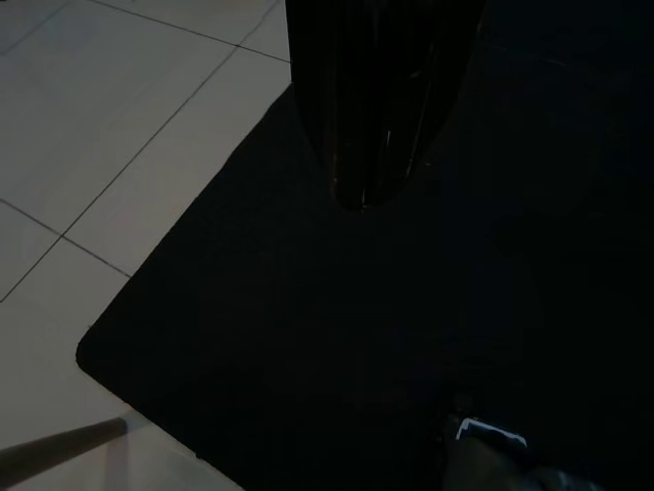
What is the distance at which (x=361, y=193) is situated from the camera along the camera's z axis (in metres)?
0.093

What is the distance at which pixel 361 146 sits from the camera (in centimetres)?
8.0

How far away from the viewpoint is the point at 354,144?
80mm

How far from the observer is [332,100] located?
0.072 m
